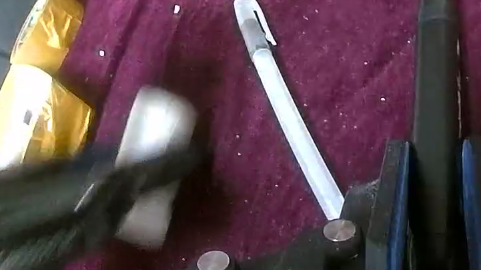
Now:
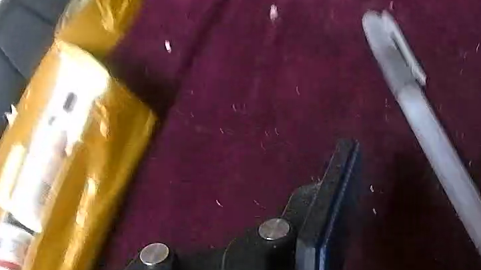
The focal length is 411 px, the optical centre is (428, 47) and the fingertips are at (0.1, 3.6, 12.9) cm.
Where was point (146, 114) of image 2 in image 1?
[83, 111]
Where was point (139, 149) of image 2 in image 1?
[80, 143]
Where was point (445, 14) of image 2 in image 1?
out of view
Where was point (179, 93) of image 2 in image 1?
[110, 91]
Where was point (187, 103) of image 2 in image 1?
[115, 98]
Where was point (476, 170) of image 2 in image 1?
[308, 111]
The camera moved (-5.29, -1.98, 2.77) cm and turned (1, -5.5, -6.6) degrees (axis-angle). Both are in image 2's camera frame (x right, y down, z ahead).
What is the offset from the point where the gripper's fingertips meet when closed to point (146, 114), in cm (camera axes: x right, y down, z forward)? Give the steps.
Same point in image 1: (83, 111)
Lens distortion: too large to triangulate
Depth: about 20.4 cm
Right of the camera: about -17.1 cm
Down from the camera: about 4.1 cm
Offset = (right, down, depth) - fingertips = (-17.1, 4.1, 20.4) - (0.1, 3.6, 12.9) = (-17.2, 0.5, 7.5) cm
Between the fingers? no
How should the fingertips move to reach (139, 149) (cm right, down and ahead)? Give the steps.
Same point in image 1: (80, 143)
Lens distortion: too large to triangulate
Depth: about 19.8 cm
Right of the camera: about -17.5 cm
Down from the camera: about 6.2 cm
Offset = (right, down, depth) - fingertips = (-17.5, 6.2, 19.8) - (0.1, 3.6, 12.9) = (-17.6, 2.6, 6.9) cm
Between the fingers? no
